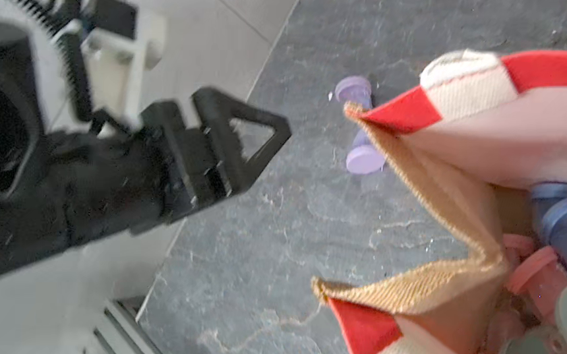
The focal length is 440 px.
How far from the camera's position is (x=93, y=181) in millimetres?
282

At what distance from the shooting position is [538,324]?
307 millimetres

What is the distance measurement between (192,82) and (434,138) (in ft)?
1.731

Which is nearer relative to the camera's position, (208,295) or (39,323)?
(208,295)

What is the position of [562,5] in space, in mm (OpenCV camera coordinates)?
(282, -165, 396)

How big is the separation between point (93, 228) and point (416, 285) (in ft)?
0.602

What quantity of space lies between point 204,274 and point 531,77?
20.57 inches

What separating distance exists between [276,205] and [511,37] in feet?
1.101

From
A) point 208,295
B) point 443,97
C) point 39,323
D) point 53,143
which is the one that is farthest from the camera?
point 39,323

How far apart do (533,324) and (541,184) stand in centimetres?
10.4

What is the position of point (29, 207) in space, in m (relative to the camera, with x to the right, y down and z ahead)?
(-0.121, 0.014, 0.262)

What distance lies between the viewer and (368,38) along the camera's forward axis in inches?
22.21

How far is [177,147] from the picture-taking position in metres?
0.287

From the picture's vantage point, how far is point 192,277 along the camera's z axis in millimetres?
644

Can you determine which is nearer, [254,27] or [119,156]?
[119,156]

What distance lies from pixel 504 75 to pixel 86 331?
2.364 ft

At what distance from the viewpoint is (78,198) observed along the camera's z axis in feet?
0.905

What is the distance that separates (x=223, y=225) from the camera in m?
0.636

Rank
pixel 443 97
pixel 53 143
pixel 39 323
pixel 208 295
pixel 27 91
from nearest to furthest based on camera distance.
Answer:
1. pixel 443 97
2. pixel 27 91
3. pixel 53 143
4. pixel 208 295
5. pixel 39 323

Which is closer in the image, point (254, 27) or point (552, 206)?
point (552, 206)

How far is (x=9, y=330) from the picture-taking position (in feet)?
2.239

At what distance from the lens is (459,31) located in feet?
1.549

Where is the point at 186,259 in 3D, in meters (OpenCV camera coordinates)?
(-0.122, 0.105, 0.663)
